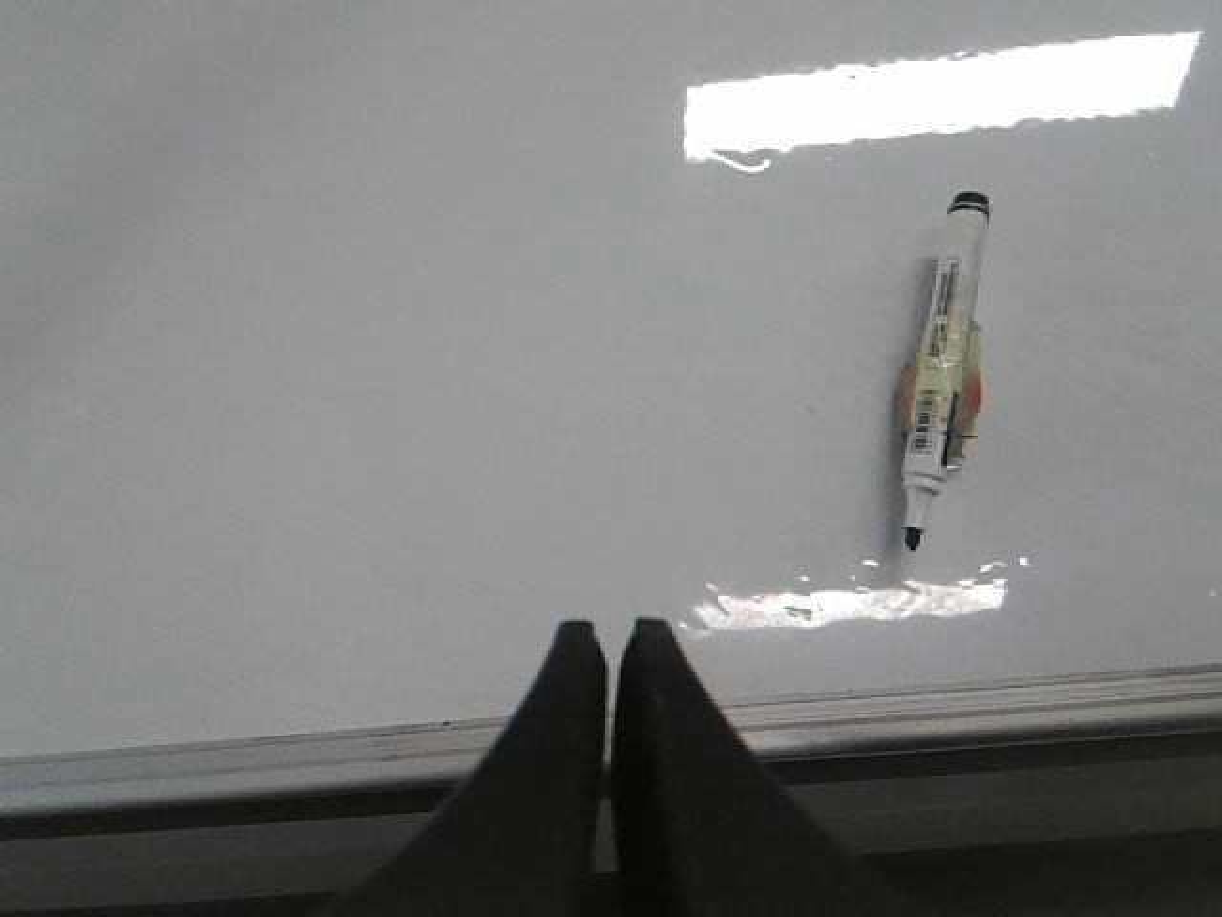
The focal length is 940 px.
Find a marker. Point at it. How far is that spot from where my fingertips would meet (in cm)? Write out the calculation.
Where the fingertips would meet: pixel (609, 688), depth: about 11.6 cm
Marker: pixel (940, 390), depth: about 33.7 cm
Forward = object depth - fingertip depth = 33.7 - 11.6 = 22.1 cm
Right of the fingertips: about 11.8 cm
Down from the fingertips: about -4.4 cm
Total distance = sqrt(forward^2 + right^2 + down^2) = sqrt(22.1^2 + 11.8^2 + (-4.4)^2) = 25.4 cm
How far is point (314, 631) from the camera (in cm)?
34.0
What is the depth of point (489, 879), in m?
0.064
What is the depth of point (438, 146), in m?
0.400
